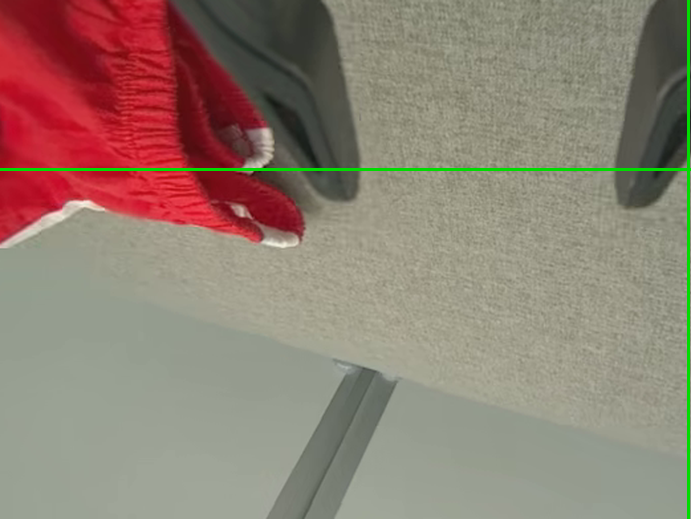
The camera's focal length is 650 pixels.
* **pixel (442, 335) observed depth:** 33 centimetres
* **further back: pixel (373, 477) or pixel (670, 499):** Pixel (373, 477)
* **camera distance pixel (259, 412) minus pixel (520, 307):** 49 centimetres
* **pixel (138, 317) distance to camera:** 87 centimetres
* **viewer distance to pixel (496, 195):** 23 centimetres
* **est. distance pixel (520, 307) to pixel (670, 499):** 39 centimetres
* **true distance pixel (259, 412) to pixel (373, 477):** 16 centimetres
